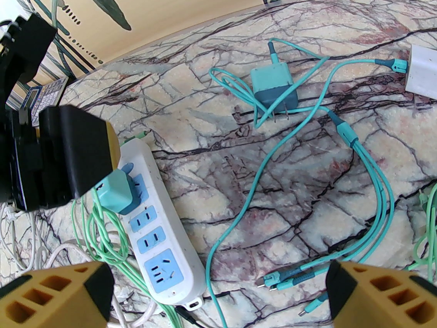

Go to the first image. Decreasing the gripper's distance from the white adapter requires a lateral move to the right.
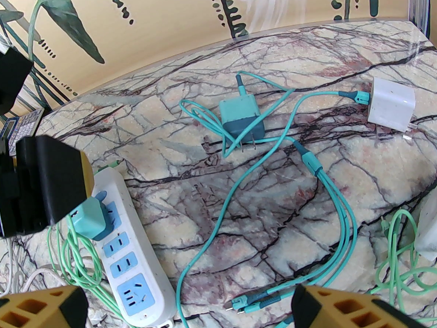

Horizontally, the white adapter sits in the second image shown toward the right.
